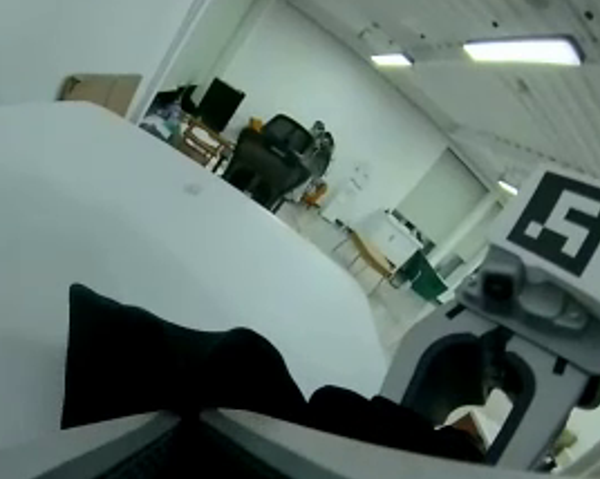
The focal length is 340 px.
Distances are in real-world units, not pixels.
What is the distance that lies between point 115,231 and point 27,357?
160mm

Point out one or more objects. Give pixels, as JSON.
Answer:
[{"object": "black cloth", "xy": [157, 352]}]

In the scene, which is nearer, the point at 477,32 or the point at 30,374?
the point at 30,374

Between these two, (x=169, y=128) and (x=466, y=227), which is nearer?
(x=169, y=128)

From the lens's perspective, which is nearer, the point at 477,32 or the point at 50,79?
the point at 50,79

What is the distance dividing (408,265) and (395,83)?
270.2 centimetres

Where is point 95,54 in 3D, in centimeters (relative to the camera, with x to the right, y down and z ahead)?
(-52.8, -52.4, 74.3)

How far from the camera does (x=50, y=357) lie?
0.150 meters

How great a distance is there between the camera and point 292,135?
6.834 feet

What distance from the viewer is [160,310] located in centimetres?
24.7

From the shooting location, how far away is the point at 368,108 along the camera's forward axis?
4993 millimetres

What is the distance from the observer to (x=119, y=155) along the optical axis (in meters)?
0.405

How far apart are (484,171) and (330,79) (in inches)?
113.30

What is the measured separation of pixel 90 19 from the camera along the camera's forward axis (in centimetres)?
61.2

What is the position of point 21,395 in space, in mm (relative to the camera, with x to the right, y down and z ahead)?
(-135, 82, 122)

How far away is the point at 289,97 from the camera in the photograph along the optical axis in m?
4.617

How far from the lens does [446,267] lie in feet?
18.610

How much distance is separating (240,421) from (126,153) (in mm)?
440
